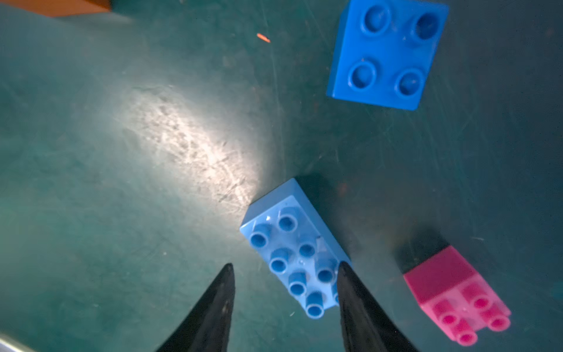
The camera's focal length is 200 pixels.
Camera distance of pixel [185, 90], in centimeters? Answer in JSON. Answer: {"estimate_cm": 9.6}
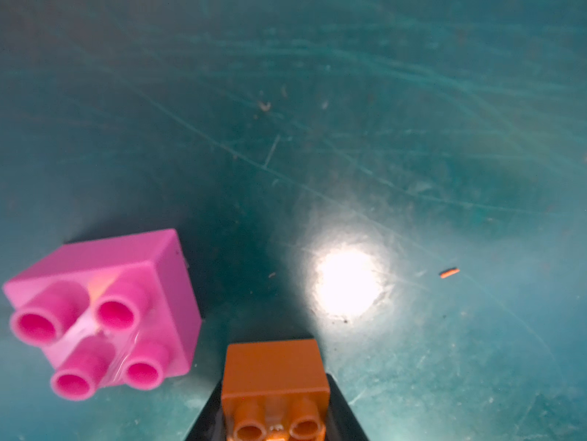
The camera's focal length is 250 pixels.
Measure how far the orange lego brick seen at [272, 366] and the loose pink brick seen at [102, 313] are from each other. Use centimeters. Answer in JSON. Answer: {"estimate_cm": 5.0}
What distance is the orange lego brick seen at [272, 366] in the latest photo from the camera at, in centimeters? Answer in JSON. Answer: {"estimate_cm": 7.7}
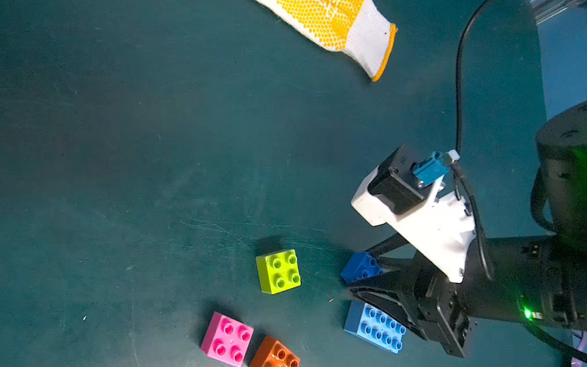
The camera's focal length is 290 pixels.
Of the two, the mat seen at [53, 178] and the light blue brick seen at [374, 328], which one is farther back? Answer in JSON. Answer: {"estimate": "light blue brick"}
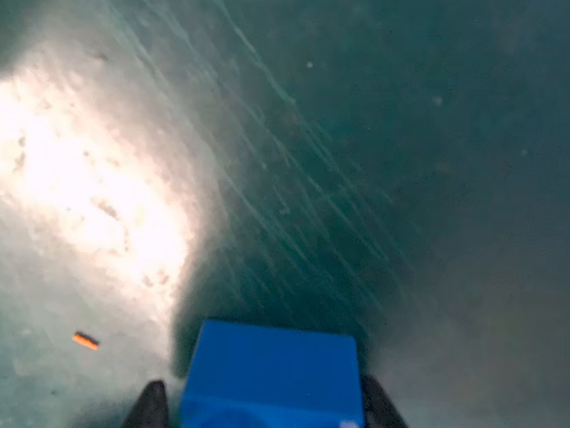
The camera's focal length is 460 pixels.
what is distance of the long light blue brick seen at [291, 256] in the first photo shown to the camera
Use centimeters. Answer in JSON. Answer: {"estimate_cm": 9.5}
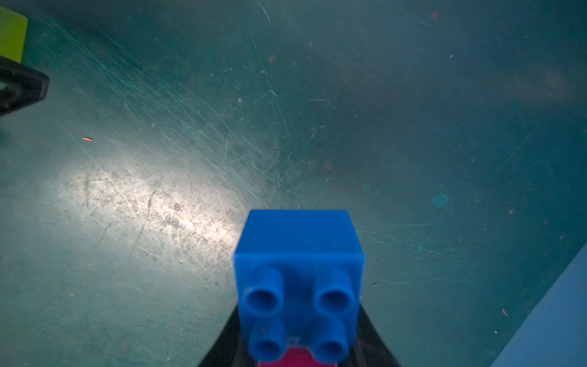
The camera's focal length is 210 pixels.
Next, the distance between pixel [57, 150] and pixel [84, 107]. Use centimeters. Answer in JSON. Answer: {"estimate_cm": 3.8}
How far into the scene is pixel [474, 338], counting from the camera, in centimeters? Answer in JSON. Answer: {"estimate_cm": 28.1}
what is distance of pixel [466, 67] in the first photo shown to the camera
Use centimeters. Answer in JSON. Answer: {"estimate_cm": 8.5}
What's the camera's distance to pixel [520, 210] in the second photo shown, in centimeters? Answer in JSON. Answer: {"estimate_cm": 7.9}
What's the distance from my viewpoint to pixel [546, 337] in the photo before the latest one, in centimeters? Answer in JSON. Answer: {"estimate_cm": 9.7}
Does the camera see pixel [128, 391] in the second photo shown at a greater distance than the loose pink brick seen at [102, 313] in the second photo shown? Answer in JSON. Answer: {"estimate": true}
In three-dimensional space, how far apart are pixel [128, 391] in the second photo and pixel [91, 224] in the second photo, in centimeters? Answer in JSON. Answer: {"estimate_cm": 6.2}
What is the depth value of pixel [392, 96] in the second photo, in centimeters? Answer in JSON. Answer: {"estimate_cm": 6.3}
